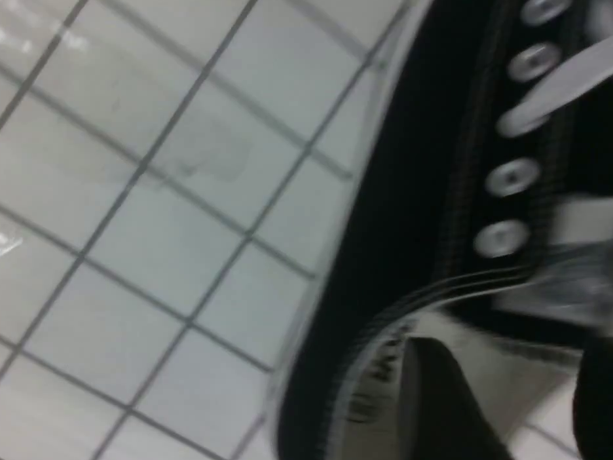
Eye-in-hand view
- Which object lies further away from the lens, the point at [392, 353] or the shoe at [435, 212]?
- the point at [392, 353]
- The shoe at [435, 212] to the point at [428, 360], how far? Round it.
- 8 cm
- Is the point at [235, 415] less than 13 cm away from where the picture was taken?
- no
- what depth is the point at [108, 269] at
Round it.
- 22 cm
